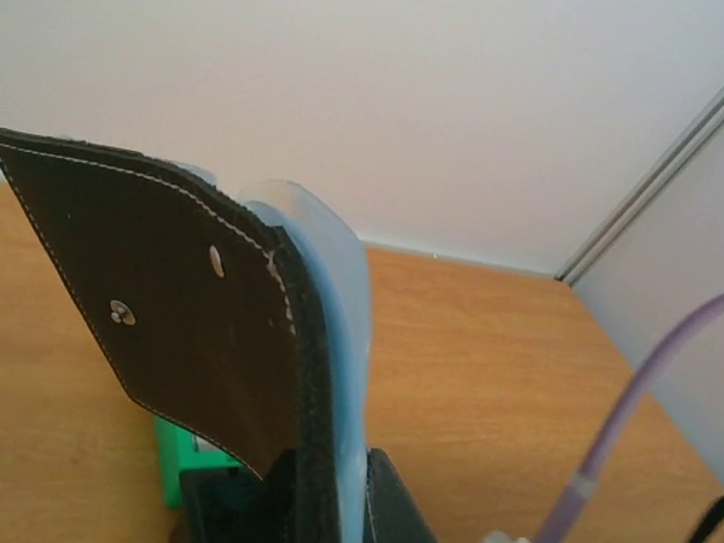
Depth reading at point (548, 196)? Use cm. Just the number.
Answer:
89.4
Find the depth of the card holder at (184, 316). Use cm. Just the number.
Answer:
14.2
Is it point (576, 285) or point (192, 223) that's closer to the camera?
Answer:
point (192, 223)
Which is further into the scene, point (536, 302) or point (622, 448)?
Answer:
point (536, 302)
Camera-wise, point (431, 215) or point (441, 60), which is closer?
Answer:
point (441, 60)
